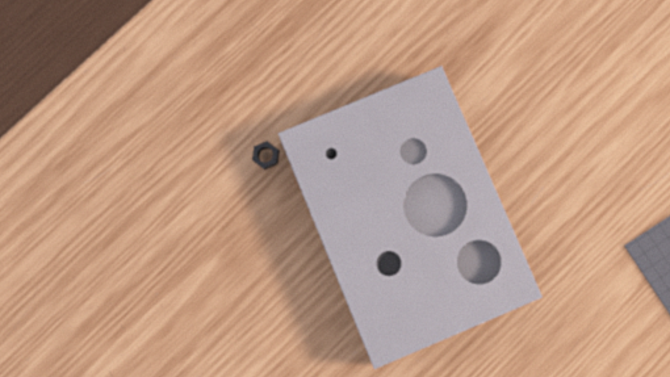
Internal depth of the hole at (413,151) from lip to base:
0.2 inches
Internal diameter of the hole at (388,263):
0.6 inches
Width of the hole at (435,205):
1.5 inches
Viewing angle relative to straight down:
9 deg
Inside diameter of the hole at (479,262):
1.1 inches
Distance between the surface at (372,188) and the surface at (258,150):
3.6 inches
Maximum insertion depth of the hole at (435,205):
0.4 inches
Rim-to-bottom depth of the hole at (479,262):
0.5 inches
